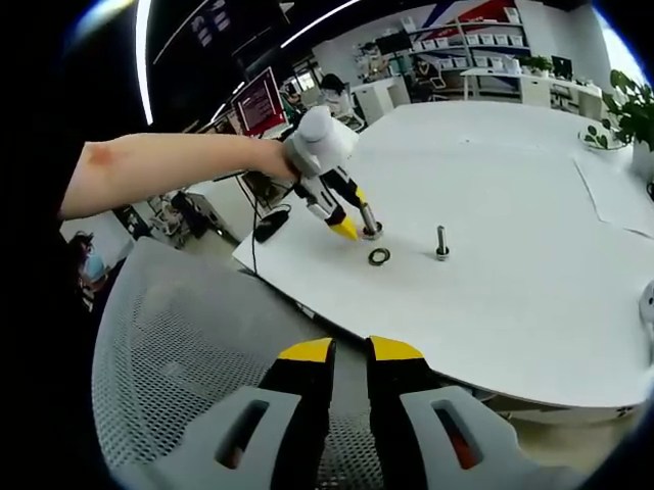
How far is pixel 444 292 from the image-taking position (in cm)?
26.4

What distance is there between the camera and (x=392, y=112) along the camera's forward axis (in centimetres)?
98.0

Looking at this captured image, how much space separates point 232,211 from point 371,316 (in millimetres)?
2372

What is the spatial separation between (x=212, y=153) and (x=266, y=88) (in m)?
0.622

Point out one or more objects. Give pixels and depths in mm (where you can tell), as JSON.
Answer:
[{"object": "grey mesh chair", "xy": [174, 357]}, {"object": "potted plant", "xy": [625, 114]}, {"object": "dark screen", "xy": [261, 102], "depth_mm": 675}]

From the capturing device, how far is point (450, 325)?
0.230m

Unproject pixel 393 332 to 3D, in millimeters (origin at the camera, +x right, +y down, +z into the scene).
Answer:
(71, 115, 258)

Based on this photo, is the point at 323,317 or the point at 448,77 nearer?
the point at 323,317

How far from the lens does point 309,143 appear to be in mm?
225

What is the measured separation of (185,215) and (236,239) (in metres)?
1.739

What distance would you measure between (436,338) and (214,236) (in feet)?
11.605

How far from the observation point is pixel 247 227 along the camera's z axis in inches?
94.79

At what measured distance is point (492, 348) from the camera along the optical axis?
18.4 cm

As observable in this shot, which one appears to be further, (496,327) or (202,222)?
(202,222)

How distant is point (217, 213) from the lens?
214.8cm

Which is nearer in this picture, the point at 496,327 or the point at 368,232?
the point at 496,327

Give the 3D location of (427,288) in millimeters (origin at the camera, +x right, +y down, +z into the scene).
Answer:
(123, 62, 280)

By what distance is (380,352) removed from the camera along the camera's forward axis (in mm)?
90
